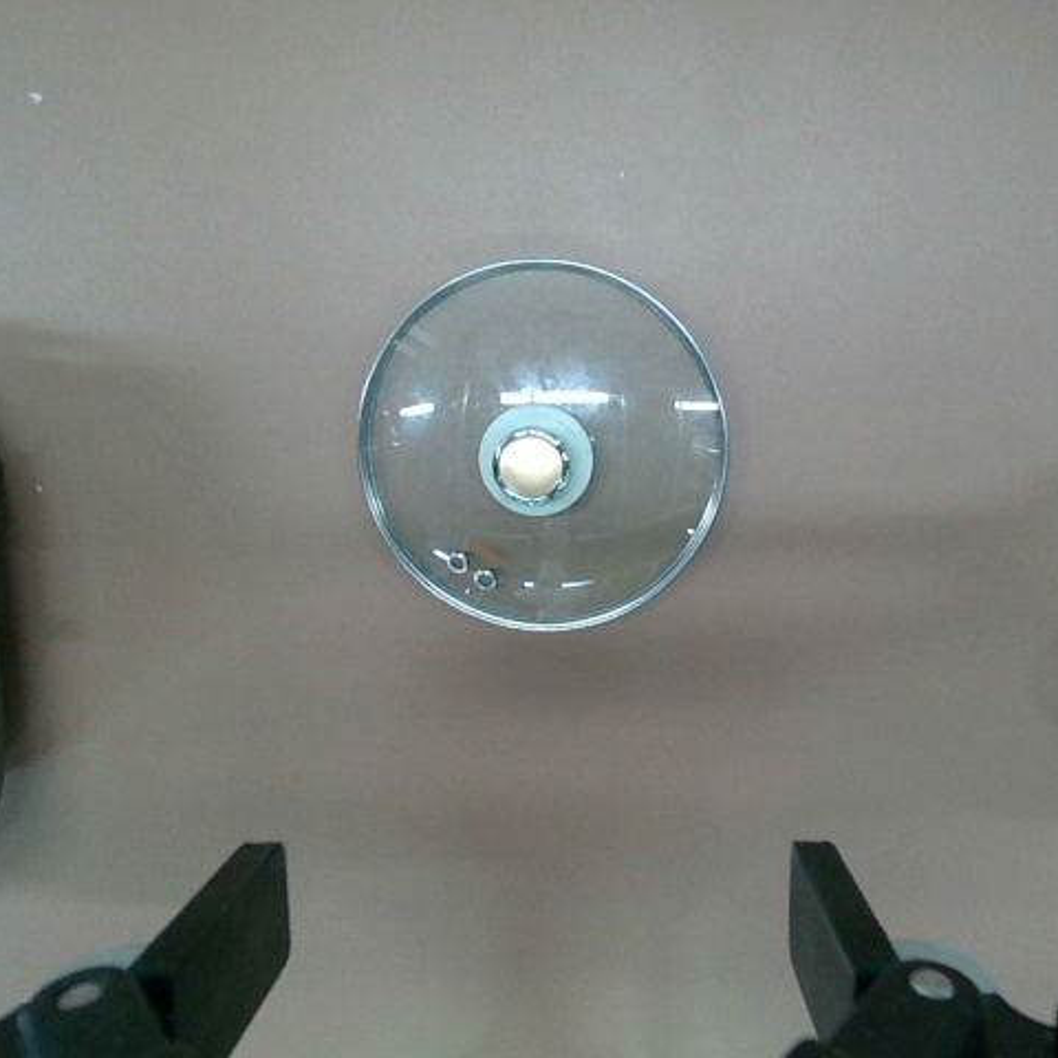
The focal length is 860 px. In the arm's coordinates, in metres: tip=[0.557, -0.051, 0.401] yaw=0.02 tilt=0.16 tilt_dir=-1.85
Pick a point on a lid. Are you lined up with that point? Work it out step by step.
Lid: pixel (541, 419)
Where the gripper would land: (608, 484)
Gap right in the image ≈ -0.041 m
Gap up in the image ≈ 0.044 m
Image right, in the arm's axes = (cos(yaw), sin(yaw)) = (cos(0.02), sin(0.02)) = (1.000, 0.020)
Image up, in the arm's axes = (-sin(yaw), cos(yaw)) = (-0.020, 1.000)
Move = gap right × image right + gap up × image up = -0.041 × (1.000, 0.020) + 0.044 × (-0.020, 1.000) = (-0.042, 0.043) m
Target = tip + move = (0.557, -0.051) + (-0.042, 0.043) = (0.515, -0.008) m
Distance to move = √((-0.042)² + 0.043²) = 0.060 m
Lined up (within 0.02 m)? 0.060 ≥ 0.02, so no
